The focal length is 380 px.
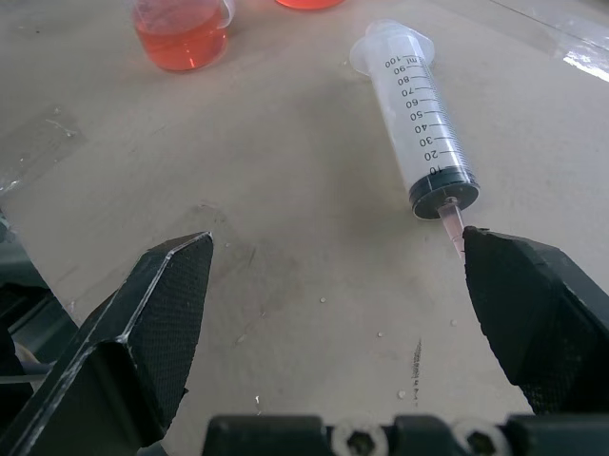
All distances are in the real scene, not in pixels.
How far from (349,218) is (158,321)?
0.149 m

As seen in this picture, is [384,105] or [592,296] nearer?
[592,296]

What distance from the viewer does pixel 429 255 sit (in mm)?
189

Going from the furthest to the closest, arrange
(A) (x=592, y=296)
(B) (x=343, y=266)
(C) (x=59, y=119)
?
(C) (x=59, y=119) → (B) (x=343, y=266) → (A) (x=592, y=296)

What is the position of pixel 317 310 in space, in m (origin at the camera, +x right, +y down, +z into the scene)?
(0.009, 0.040, 0.182)

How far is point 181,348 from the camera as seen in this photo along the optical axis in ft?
0.255

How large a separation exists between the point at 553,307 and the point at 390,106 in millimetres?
175

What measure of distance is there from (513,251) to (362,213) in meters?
0.129

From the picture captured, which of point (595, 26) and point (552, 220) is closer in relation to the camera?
point (552, 220)

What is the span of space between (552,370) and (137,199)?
21.9cm

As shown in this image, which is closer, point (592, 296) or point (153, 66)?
point (592, 296)

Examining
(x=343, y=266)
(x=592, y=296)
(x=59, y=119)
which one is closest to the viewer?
(x=592, y=296)

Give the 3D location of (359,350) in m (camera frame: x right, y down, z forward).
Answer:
(0.027, 0.055, 0.170)

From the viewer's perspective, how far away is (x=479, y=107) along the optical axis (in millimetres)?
240

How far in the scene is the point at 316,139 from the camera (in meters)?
0.237

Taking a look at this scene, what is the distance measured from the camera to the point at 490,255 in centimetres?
8.7

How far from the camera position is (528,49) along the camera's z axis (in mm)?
269

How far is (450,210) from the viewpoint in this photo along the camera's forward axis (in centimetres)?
19.4

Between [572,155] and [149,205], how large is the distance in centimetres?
24.9

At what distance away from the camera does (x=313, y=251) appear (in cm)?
19.9

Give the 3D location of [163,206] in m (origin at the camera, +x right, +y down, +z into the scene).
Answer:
(-0.081, -0.013, 0.223)

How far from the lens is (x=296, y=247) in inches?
7.90

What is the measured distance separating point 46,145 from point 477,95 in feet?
0.965
